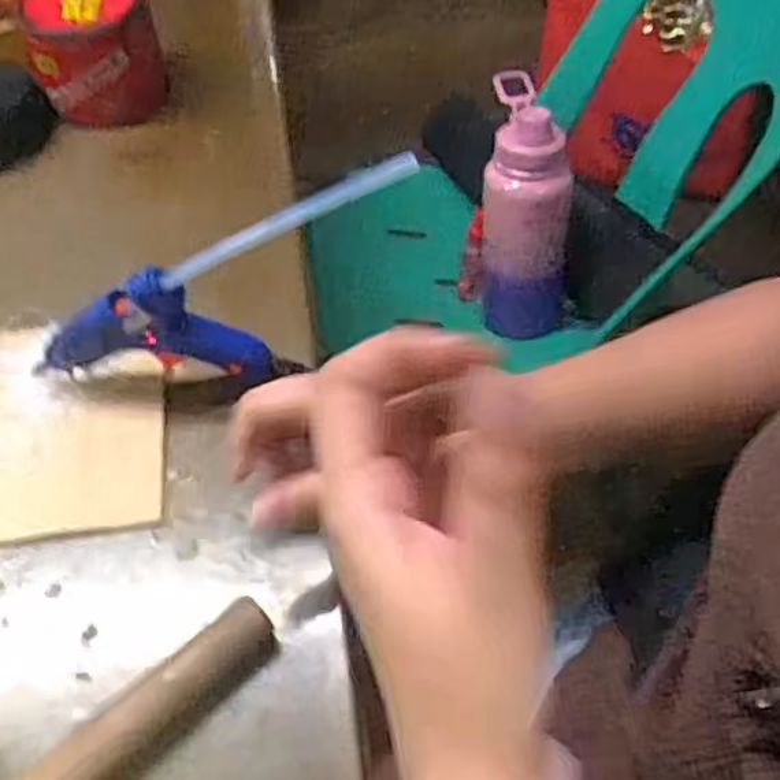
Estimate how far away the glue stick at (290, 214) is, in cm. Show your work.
Edge pixels: (161, 281), (416, 158)
True size: about 14.5 cm
Size in the image = sqrt((416 - 161)^2 + (281 - 158)^2) = 283 px
Focal length: about 830 px
Distance from the camera = focal length * true size / size in the image = 830 * 14.5 / 283 = 42.5 cm
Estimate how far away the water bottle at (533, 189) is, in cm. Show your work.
Edge pixels: (526, 73), (506, 337)
True size: about 27.9 cm
Size in the image = sqrt((526 - 506)^2 + (337 - 73)^2) = 265 px
Distance from the camera = focal length * true size / size in the image = 830 * 27.9 / 265 = 87.4 cm
